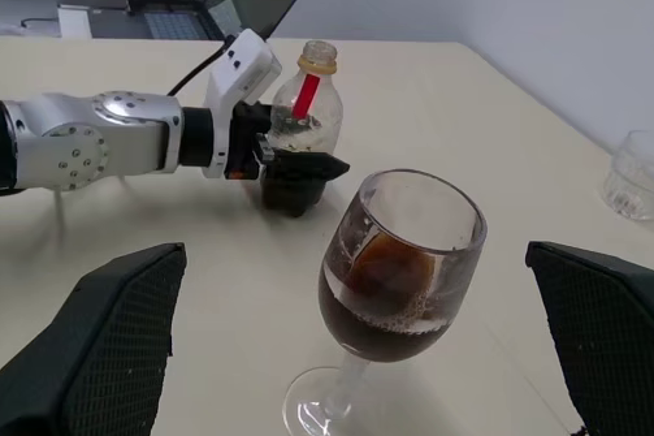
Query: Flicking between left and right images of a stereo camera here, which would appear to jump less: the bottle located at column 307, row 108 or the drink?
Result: the bottle
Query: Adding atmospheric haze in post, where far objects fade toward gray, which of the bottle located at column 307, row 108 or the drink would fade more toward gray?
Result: the bottle
